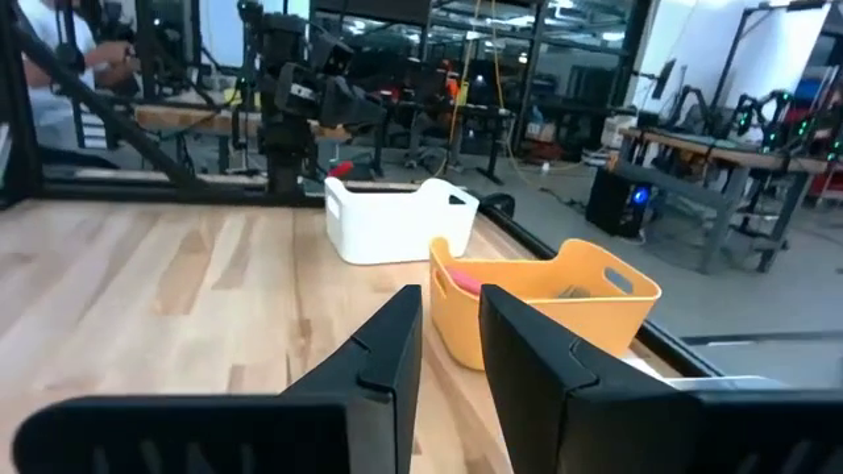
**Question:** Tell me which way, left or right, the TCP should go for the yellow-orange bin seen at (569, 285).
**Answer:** right

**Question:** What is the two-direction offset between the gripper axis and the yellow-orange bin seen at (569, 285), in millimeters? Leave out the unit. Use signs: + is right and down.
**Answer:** 162, 173

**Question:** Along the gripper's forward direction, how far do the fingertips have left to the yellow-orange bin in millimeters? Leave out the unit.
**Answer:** 350

